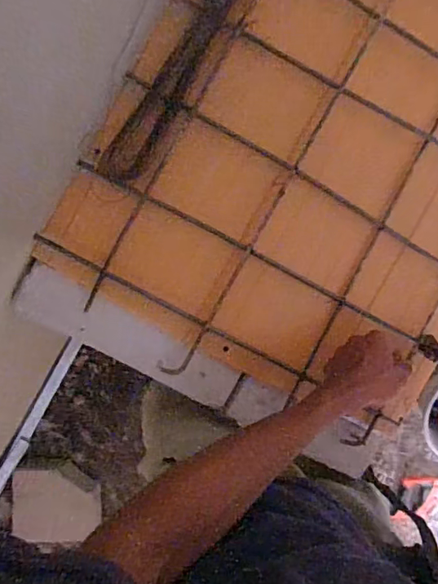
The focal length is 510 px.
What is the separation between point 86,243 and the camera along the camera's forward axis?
0.639 meters

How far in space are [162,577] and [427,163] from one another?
55.9 centimetres

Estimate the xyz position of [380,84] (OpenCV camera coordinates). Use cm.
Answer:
(20.6, -26.3, 64.3)

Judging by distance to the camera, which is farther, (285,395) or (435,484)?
(435,484)

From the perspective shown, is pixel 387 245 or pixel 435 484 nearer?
pixel 387 245

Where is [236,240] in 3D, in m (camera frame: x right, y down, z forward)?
(0.023, -0.065, 0.646)

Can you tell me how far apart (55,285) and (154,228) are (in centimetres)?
14.3

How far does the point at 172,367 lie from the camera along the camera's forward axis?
676 millimetres

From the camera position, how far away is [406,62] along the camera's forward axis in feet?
2.076

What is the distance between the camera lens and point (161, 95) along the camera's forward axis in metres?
0.629

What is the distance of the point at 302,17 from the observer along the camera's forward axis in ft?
2.054

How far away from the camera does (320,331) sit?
2.194ft

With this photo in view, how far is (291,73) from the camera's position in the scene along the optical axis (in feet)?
2.086

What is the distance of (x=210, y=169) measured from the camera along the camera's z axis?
641 mm

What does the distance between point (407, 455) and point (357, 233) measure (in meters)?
1.116

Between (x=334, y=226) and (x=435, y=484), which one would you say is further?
(x=435, y=484)

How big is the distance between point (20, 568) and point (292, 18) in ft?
2.047

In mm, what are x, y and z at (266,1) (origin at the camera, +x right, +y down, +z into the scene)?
(59, -350, 624)

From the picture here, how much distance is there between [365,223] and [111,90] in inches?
13.69

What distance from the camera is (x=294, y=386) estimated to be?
0.678m

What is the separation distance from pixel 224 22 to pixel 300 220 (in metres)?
0.253
